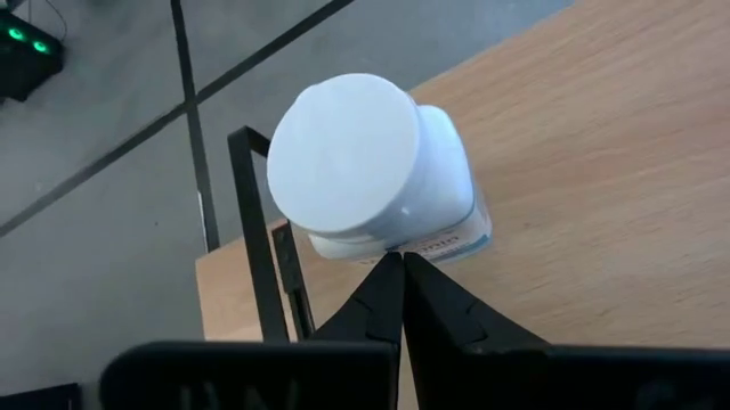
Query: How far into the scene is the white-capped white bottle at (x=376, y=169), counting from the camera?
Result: I'd say 0.075 meters.
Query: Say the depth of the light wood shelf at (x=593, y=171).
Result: 0.130 meters from the camera.
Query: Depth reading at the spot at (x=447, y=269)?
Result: Close to 0.141 meters.
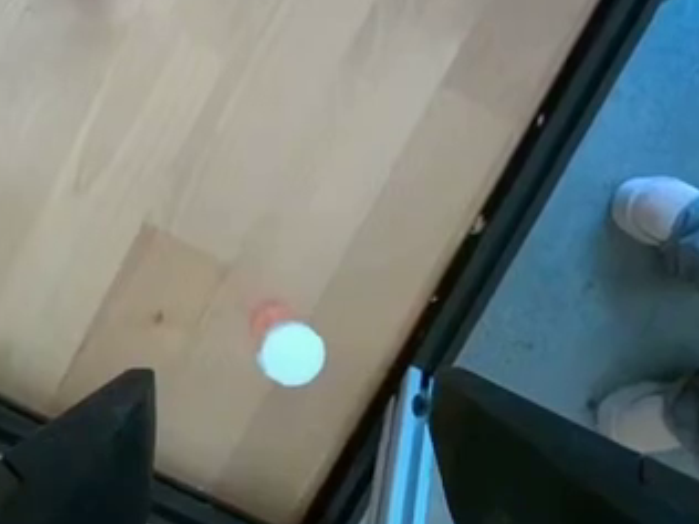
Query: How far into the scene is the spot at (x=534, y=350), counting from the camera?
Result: I'd say 1.366 meters.
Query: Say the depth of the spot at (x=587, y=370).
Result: 1.398 meters from the camera.
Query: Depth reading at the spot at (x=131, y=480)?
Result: Close to 0.085 meters.
